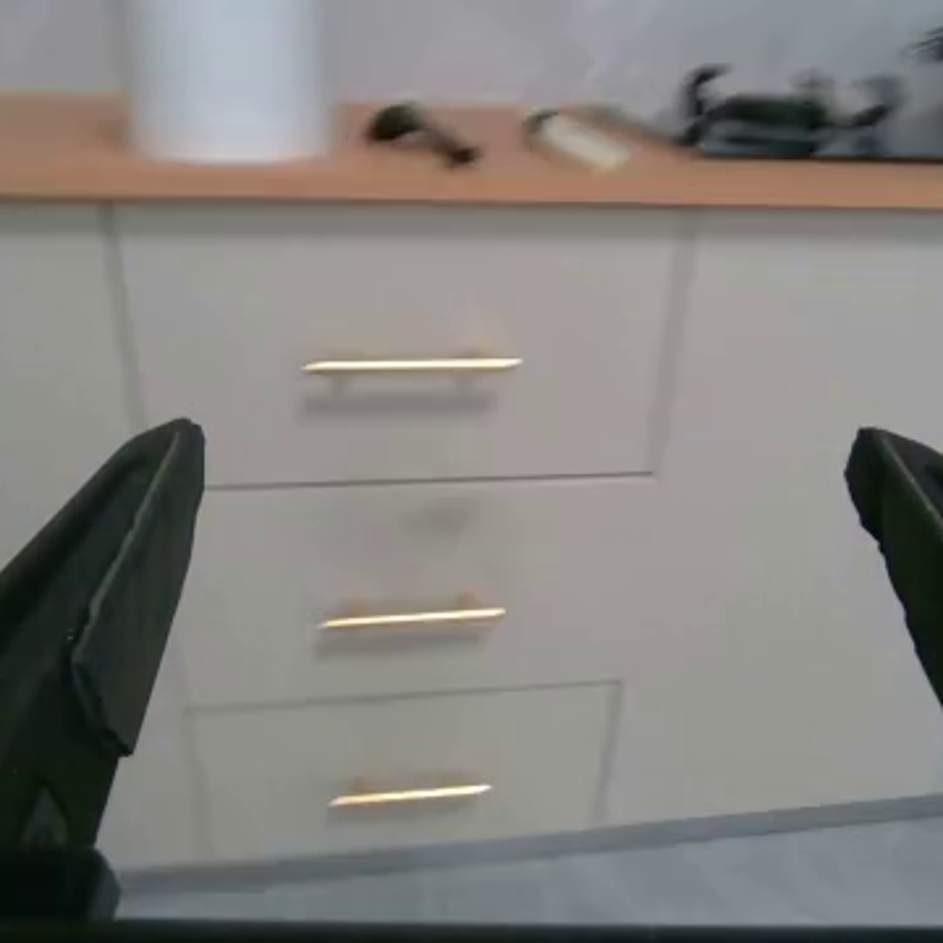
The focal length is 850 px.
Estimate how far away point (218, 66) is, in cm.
50.6
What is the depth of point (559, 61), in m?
1.05
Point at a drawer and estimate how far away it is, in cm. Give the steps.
Position in the image: (273, 289)
Endpoints: (137, 347), (661, 347)
Size in the image = 661 - 137 = 524 px
True size ≈ 36.7 cm
Depth = focal length × true size / size in the image = 850 × 36.7 / 524 = 59.5 cm
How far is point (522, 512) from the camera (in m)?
0.68
